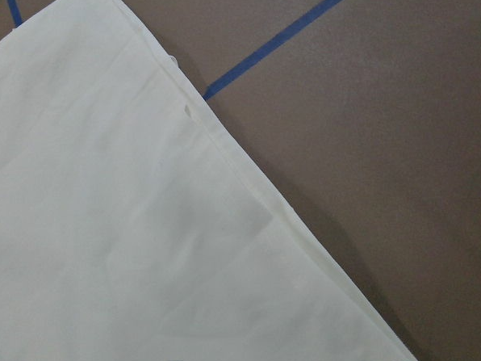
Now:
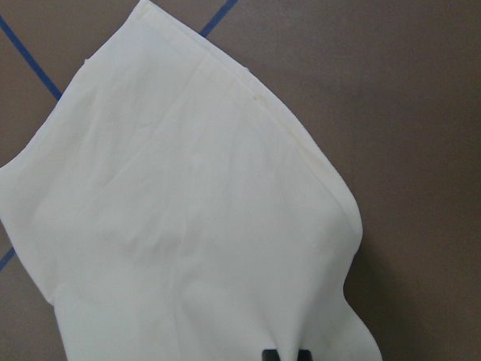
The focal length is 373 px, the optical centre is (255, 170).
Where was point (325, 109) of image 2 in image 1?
[404, 223]
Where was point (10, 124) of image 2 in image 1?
out of view
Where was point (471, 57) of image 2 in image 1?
out of view
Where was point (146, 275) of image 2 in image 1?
out of view
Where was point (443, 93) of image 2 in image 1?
out of view
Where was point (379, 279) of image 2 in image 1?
out of view
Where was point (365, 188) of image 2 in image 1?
out of view
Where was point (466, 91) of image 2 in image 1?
out of view
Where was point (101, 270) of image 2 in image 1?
out of view
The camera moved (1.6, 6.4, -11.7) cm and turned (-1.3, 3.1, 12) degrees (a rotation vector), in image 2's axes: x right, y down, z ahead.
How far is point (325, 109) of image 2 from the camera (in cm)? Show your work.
Match in image 1: (404, 223)
Lens distortion: small
Corrected for the turn = (404, 223) rotated by (1.3, -3.1, -12) degrees = (388, 184)
Shift in y = 184 − 109 = 75 px
Pixels from centre = 184 − 170 = 14 px
Depth = (focal length × move down − pixels from centre × move ahead) ÷ shift = (373 × 6.4 − 14 × (-11.7)) ÷ 75 = (2387.2 − (-163.8)) ÷ 75 = 2551 ÷ 75 = 34.0 cm
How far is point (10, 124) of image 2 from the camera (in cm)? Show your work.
Match in image 1: out of view, so can't triangulate
Depth by eye ≈ 47.3 cm
